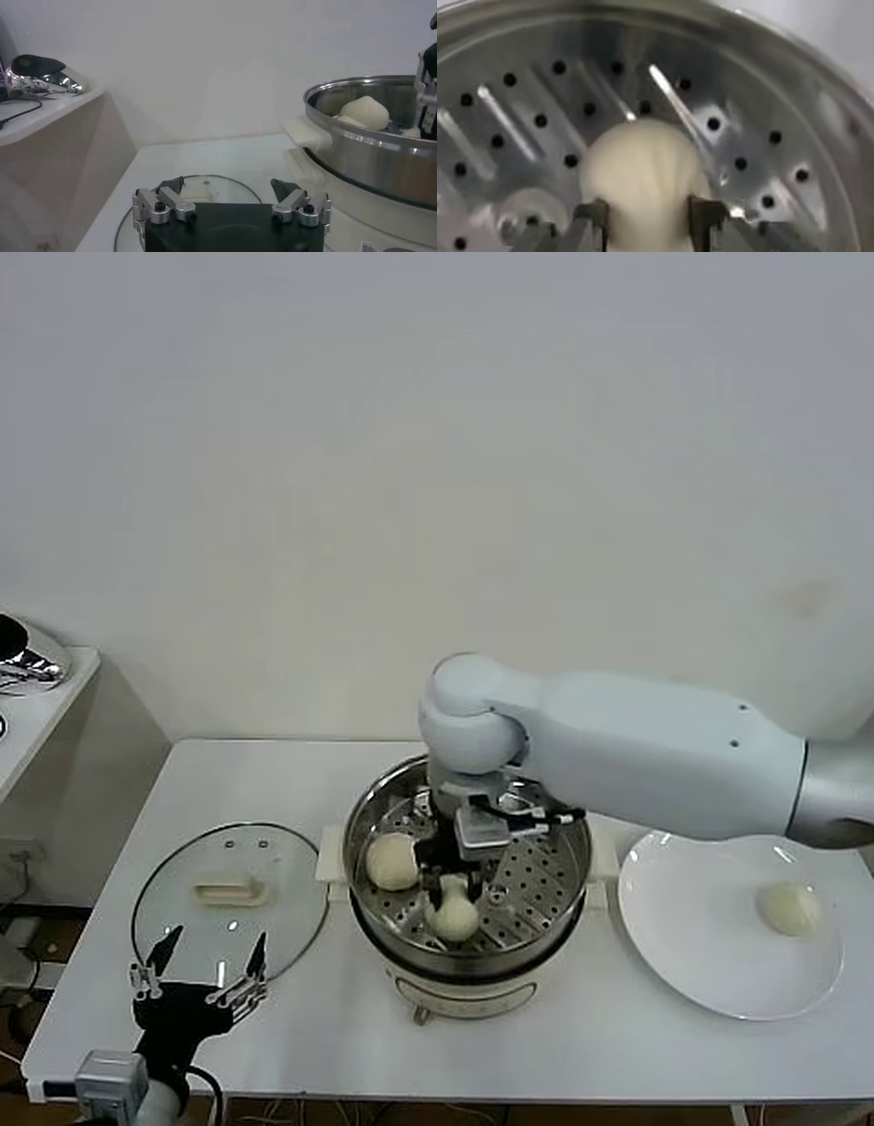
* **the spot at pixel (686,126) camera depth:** 0.250 metres
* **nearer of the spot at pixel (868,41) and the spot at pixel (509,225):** the spot at pixel (509,225)
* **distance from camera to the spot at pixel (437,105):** 0.232 metres
